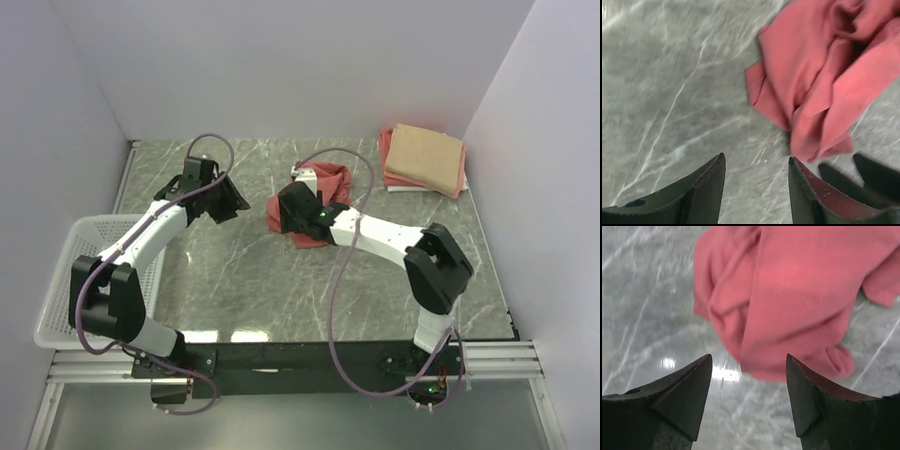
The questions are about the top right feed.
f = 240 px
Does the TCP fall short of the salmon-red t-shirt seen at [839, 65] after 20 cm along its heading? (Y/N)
N
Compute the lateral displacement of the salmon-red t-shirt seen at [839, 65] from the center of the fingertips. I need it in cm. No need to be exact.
right: 9 cm
